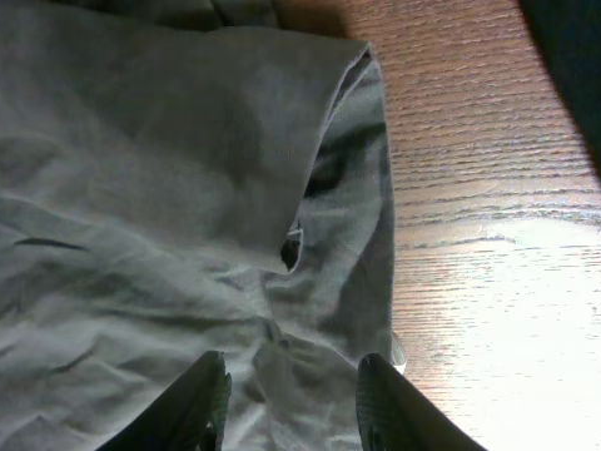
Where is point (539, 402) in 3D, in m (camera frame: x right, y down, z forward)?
(0.107, 0.079, 0.183)

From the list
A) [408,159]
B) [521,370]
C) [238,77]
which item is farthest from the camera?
[521,370]

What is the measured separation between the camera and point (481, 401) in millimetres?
187

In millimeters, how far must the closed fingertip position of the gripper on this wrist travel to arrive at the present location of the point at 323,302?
68

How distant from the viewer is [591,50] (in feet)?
0.411

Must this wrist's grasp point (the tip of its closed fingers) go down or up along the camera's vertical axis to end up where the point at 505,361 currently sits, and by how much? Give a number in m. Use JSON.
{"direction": "down", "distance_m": 0.024}

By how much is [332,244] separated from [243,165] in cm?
5.0

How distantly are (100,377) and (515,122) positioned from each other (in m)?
0.207

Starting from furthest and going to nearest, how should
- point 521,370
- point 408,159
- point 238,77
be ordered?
1. point 521,370
2. point 408,159
3. point 238,77

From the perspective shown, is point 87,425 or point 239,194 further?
point 87,425

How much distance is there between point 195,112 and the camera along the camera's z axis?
0.129 metres

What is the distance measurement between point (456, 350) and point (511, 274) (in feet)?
0.134

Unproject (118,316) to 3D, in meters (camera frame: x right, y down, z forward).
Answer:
(-0.083, 0.041, 0.182)

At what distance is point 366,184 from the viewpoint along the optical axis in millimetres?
149

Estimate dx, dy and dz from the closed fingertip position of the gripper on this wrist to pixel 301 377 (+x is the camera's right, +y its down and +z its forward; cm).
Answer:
(0.3, 3.3, 8.5)

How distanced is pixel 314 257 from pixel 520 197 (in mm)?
79

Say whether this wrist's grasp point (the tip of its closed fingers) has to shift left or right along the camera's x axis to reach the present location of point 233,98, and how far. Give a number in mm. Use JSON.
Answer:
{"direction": "left", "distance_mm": 18}

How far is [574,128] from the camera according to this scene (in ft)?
0.457

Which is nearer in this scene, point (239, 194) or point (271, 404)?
point (239, 194)

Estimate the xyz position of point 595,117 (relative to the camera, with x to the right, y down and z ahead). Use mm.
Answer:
(96, -35, 133)

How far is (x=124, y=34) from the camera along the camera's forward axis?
5.32 inches

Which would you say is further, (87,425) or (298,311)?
(87,425)

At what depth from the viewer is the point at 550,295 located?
16.3 centimetres

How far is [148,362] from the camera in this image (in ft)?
0.613

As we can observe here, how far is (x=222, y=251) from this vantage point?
0.129 metres

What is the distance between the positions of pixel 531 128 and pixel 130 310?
177 mm

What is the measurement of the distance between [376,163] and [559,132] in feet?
0.206
